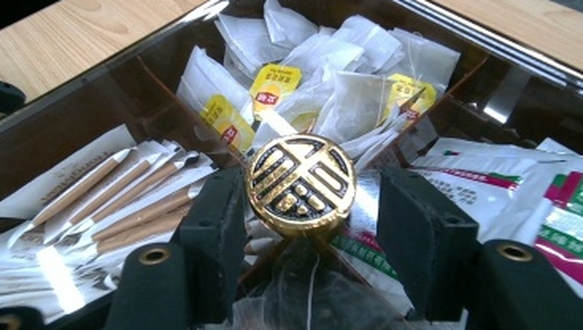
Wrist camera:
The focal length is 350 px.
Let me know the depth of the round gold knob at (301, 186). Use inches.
3.6 inches from the camera.

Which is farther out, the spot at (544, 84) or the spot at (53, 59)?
The spot at (53, 59) is further away.

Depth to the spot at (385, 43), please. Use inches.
It's 7.1 inches away.

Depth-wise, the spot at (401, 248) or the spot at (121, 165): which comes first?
Pretty sure it's the spot at (401, 248).

